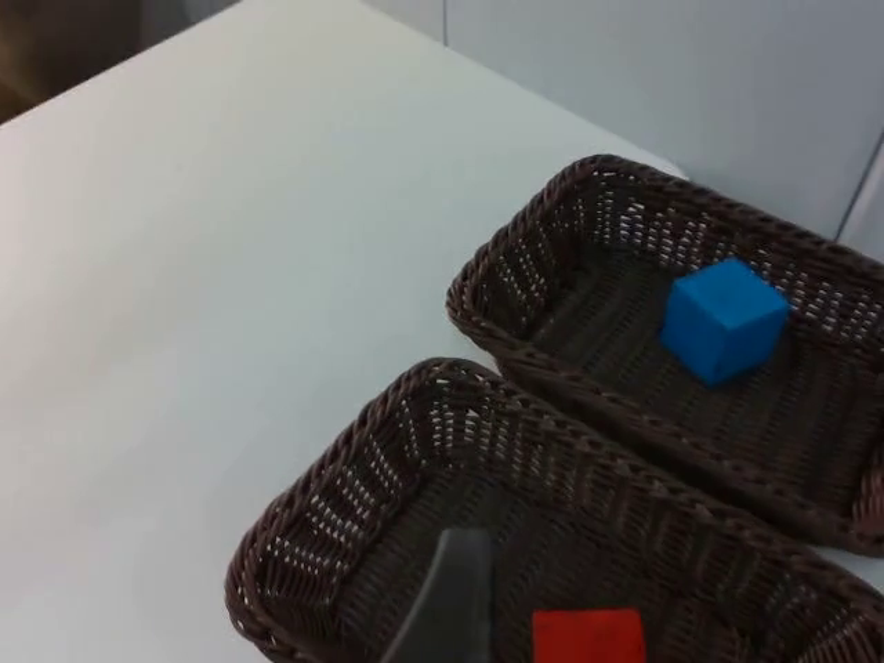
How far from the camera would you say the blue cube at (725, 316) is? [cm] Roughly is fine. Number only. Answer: 49
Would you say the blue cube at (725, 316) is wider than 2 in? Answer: yep
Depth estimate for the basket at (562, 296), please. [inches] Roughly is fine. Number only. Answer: 23
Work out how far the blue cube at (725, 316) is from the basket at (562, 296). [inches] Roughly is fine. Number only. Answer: 5
